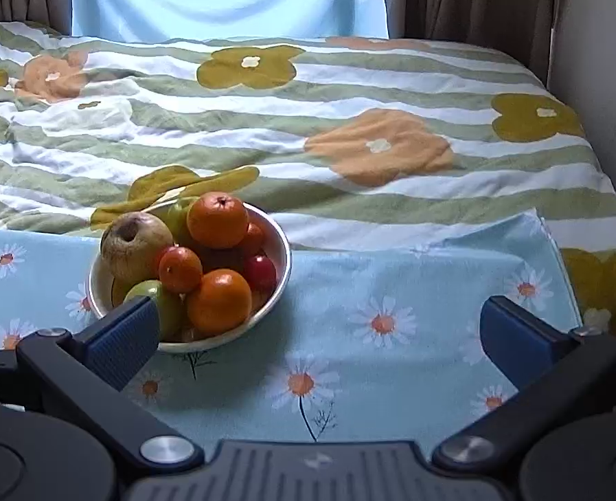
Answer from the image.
- What is the Euclidean distance between the surface at 155,161 and the pale blue daisy cloth seen at 379,294?
- Looks like 26.4 in.
- Nearer to camera: the surface at 75,29, or the pale blue daisy cloth seen at 379,294?
- Going with the pale blue daisy cloth seen at 379,294.
- Under 100 in from the camera, the surface at 598,88? Return a boolean.
- True
- depth check: the surface at 225,154 beyond the surface at 401,436? Return a boolean.
- True
- From the camera's point of view, which is nearer: the surface at 574,95 or the surface at 155,161?
- Pretty sure it's the surface at 155,161.
